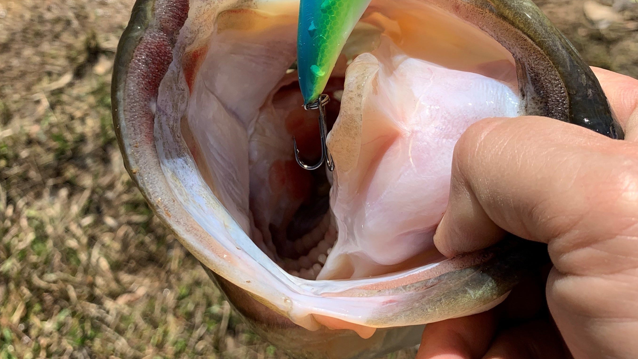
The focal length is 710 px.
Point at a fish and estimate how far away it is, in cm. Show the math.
Pixel: (375, 124)
Edges: (115, 61), (544, 247)
Size in pixels = sqrt((544 - 115)^2 + (247 - 61)^2) = 468 px
Real size ≈ 11.1 cm
Depth = focal length * real size / size in pixels = 710 * 11.1 / 468 = 16.8 cm
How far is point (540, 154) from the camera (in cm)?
13.8
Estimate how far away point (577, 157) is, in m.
0.134
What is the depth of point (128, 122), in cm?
15.0
